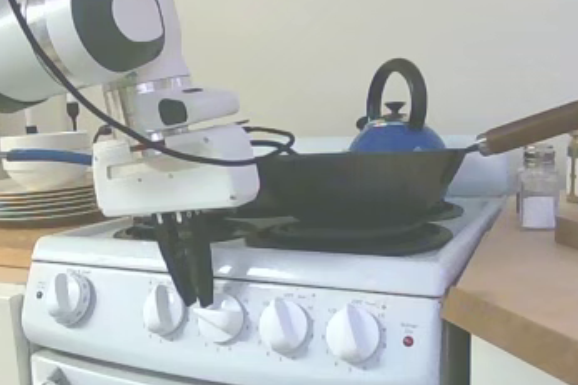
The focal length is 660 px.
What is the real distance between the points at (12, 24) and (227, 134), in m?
0.20
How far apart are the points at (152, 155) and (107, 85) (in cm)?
7.9
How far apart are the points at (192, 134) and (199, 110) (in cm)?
2.4
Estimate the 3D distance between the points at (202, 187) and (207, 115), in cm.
6.8
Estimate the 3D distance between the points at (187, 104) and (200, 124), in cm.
2.2
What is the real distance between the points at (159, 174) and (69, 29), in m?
0.18
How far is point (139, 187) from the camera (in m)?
0.66
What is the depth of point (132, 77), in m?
0.60
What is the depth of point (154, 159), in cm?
63.8
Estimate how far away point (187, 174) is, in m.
0.61
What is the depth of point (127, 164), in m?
0.67
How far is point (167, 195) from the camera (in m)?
0.63
